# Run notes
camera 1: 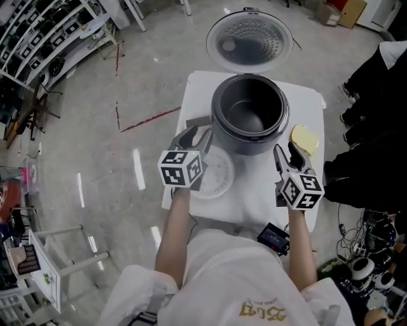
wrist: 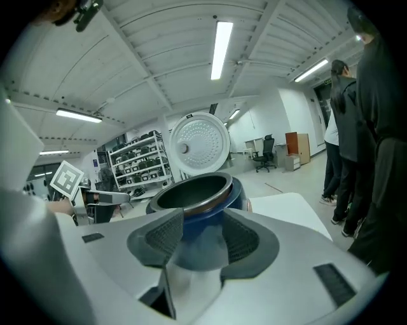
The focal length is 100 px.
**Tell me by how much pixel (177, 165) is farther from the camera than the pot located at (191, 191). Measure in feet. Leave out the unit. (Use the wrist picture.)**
0.5

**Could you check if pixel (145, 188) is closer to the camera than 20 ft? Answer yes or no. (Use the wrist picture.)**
Yes.

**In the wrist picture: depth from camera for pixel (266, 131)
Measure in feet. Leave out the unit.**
10.0

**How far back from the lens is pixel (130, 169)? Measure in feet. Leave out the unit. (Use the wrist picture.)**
9.1

